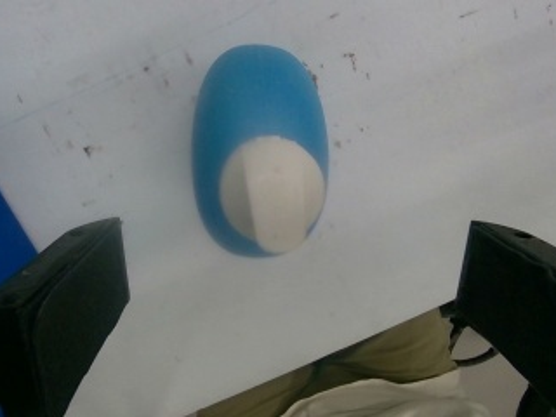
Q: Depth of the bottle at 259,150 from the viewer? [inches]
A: It's about 4.5 in away.
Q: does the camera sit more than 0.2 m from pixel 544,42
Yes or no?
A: yes
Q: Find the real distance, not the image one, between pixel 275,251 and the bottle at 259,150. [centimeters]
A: About 3.1 cm.
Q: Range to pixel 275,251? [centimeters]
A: That's 11.4 cm.
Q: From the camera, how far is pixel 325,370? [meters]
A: The camera is 0.558 m from pixel 325,370.
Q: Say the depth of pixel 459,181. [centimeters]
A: It's about 33.7 cm away.
